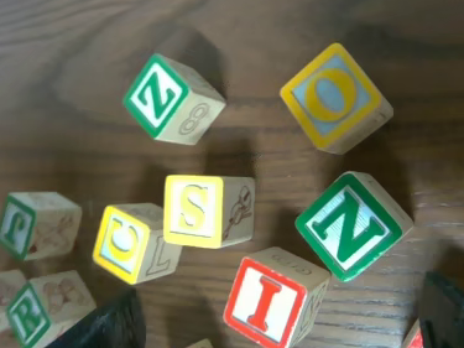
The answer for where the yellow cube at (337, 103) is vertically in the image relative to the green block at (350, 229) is up.
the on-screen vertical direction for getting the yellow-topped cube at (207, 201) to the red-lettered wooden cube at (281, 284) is down
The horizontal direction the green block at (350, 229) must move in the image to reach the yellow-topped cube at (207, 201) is left.
